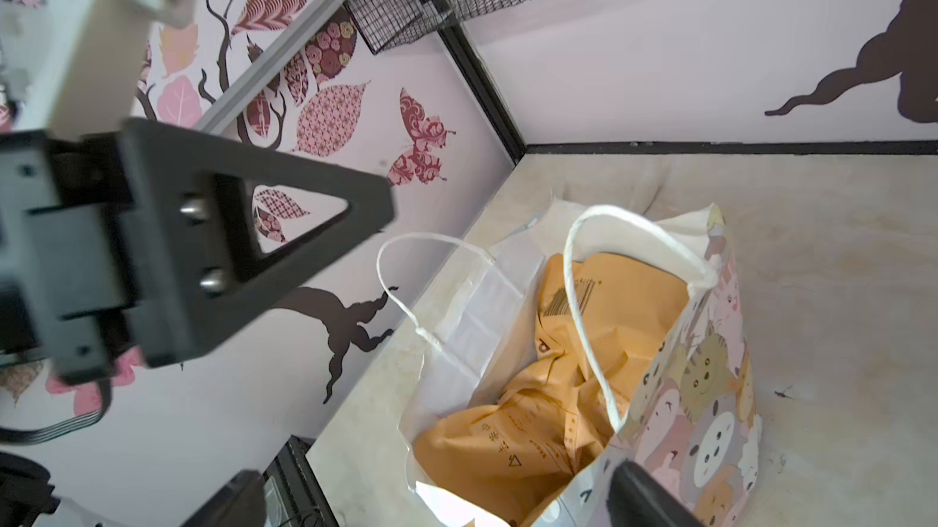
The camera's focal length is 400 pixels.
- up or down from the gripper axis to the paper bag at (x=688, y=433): down
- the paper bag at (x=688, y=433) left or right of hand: right
